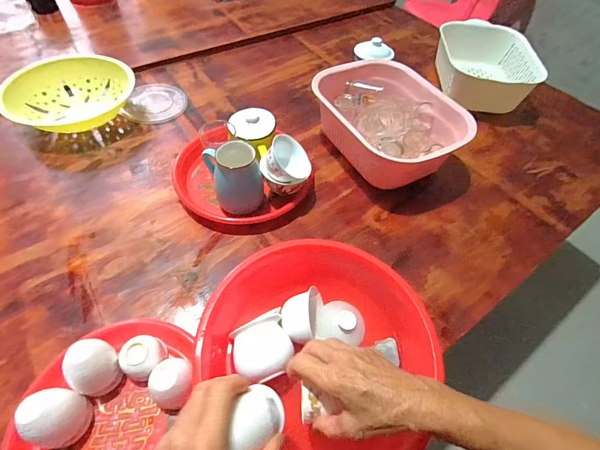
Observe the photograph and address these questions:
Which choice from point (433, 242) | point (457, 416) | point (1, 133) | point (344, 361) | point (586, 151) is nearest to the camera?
point (457, 416)

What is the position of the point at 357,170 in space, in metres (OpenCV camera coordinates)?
(0.115, -0.109, 0.655)

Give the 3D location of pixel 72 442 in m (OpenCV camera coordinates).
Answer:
(-0.257, 0.246, 0.371)

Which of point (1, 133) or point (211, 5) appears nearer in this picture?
point (1, 133)

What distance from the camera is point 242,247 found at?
21.45 inches

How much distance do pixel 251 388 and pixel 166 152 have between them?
0.522 m

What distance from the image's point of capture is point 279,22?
1.023 metres

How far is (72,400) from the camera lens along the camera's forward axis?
37.1 cm

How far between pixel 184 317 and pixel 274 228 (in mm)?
202

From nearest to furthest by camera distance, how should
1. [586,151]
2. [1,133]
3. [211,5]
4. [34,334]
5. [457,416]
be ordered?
[457,416], [34,334], [1,133], [586,151], [211,5]

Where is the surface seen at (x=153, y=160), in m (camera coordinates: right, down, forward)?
(-0.293, -0.129, 0.656)

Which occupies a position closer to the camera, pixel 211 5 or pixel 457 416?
pixel 457 416

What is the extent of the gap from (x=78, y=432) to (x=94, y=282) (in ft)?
0.657

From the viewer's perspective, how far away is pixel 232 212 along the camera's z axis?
55.8 cm

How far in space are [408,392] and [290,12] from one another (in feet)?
3.776

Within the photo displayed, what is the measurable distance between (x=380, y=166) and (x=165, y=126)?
47.0 centimetres

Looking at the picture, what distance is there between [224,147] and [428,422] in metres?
0.446

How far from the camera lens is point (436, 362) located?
14.53 inches

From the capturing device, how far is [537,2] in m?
1.429

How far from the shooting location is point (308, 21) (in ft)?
3.422

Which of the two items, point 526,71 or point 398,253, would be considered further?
point 526,71

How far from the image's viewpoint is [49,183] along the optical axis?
607mm

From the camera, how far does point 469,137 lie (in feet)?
1.897
